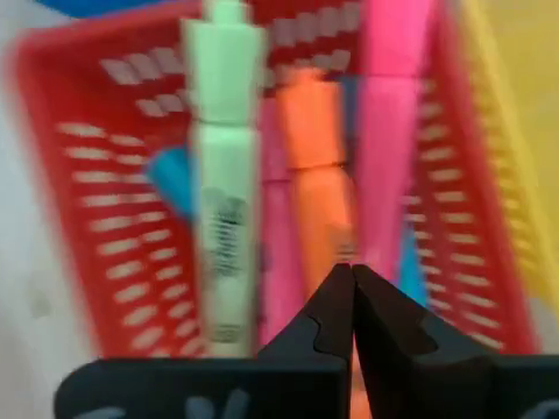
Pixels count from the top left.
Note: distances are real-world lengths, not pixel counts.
distance from the spot at pixel (458, 40) to the spot at pixel (423, 296) - 0.09 m
distance from the spot at pixel (433, 319) to the spot at pixel (362, 268) - 0.03 m
distance from the spot at pixel (18, 360) to the spot at pixel (303, 172) - 0.13 m
the spot at pixel (458, 40) depth beyond the spot at pixel (433, 319) - 0.03 m
the spot at pixel (379, 171) z distance from camera - 0.11 m
closer to viewer the spot at pixel (303, 172) vs the spot at pixel (18, 360) - The spot at pixel (303, 172)
